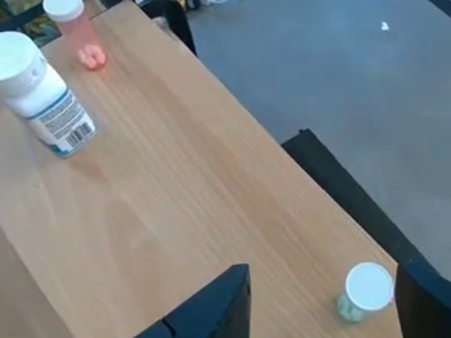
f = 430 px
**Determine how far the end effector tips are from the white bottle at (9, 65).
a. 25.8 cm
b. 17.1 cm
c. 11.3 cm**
a. 25.8 cm

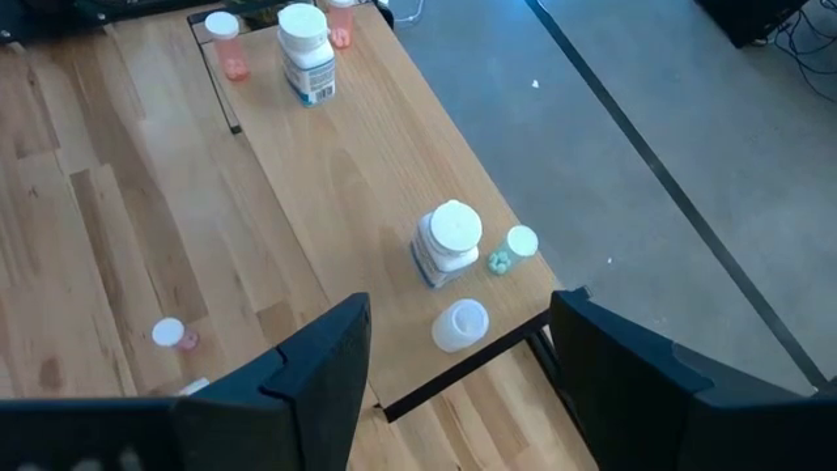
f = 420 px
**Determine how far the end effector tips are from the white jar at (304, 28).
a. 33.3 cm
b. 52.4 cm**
a. 33.3 cm

